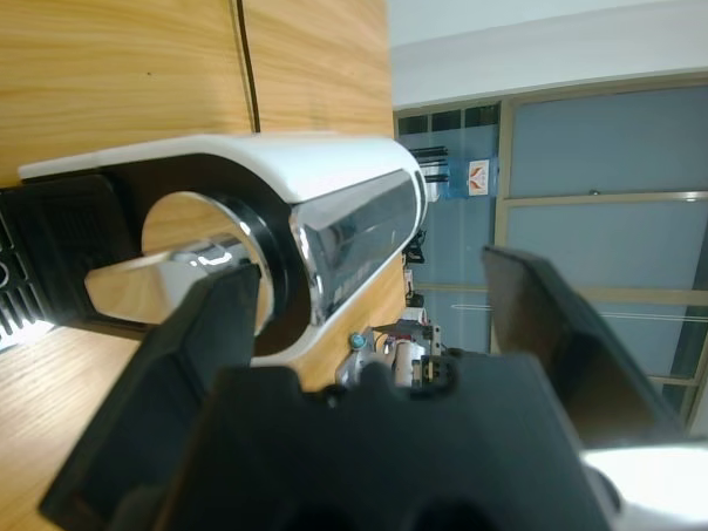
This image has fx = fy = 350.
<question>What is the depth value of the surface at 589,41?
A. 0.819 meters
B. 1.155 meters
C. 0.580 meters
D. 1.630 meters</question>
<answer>D</answer>
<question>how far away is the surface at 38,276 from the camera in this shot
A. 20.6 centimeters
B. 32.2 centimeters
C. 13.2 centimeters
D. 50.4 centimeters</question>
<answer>A</answer>
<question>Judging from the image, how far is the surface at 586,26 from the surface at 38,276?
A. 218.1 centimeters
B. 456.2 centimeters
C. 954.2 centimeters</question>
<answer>A</answer>
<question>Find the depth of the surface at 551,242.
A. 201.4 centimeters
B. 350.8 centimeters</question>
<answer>A</answer>
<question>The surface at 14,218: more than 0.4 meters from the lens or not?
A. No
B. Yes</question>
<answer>A</answer>
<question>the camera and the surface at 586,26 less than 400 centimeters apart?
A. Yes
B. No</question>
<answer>A</answer>
